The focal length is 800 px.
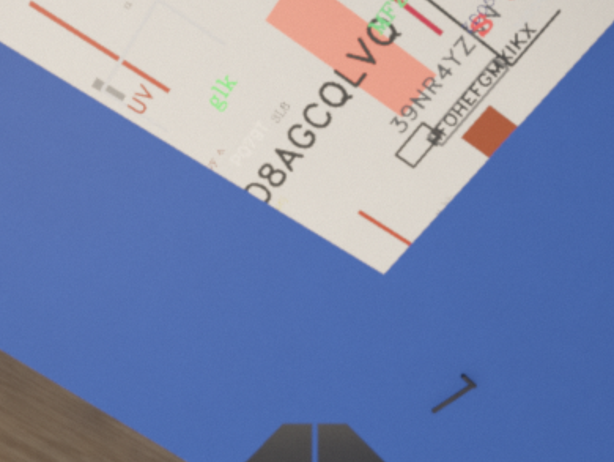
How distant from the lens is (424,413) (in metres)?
0.535

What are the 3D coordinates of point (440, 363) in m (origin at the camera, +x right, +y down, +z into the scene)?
(0.086, 0.086, 0.513)

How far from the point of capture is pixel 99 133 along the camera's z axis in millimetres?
422

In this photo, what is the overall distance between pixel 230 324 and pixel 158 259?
6.2 cm

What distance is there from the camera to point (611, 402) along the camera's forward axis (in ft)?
1.767

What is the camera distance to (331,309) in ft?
1.599

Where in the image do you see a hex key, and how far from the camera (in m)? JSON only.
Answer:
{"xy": [457, 394], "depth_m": 0.524}

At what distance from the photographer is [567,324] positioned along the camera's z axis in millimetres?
502

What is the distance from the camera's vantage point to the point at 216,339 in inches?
19.47

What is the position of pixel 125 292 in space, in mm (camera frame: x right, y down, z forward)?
(-108, 37, 473)

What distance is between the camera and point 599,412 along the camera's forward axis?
543 millimetres

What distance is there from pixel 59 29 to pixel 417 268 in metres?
0.235

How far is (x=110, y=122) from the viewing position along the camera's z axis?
419 millimetres
